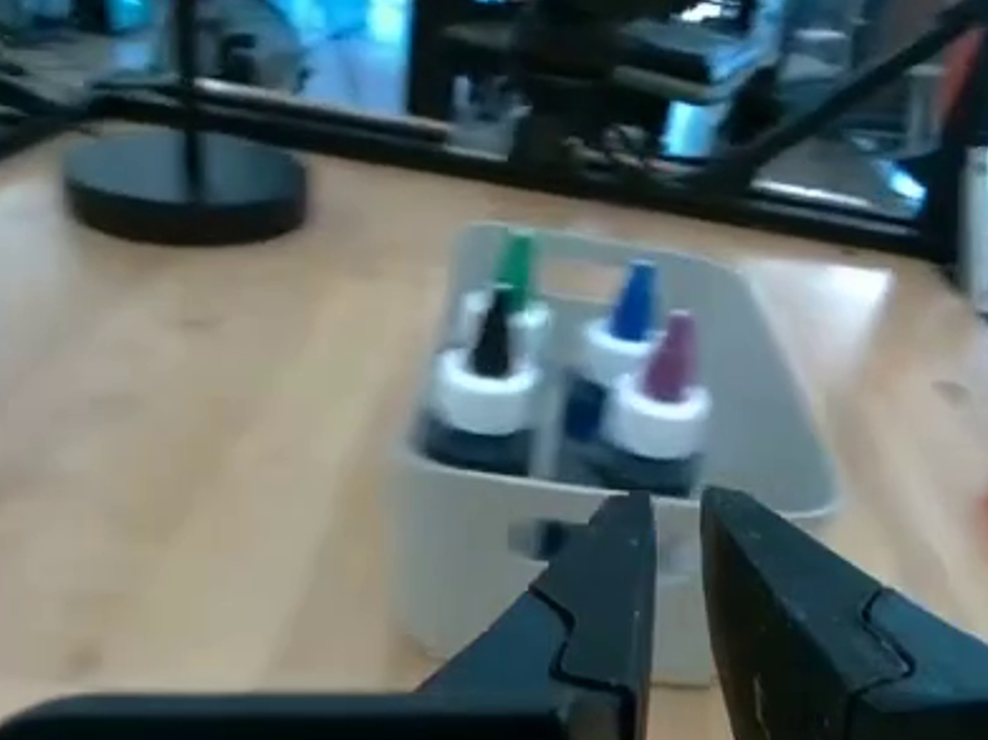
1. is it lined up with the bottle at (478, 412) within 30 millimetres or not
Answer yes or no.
No
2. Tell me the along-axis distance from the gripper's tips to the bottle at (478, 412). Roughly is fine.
About 12 centimetres
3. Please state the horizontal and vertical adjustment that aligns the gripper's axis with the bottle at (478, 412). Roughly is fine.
Left 4 centimetres, down 4 centimetres
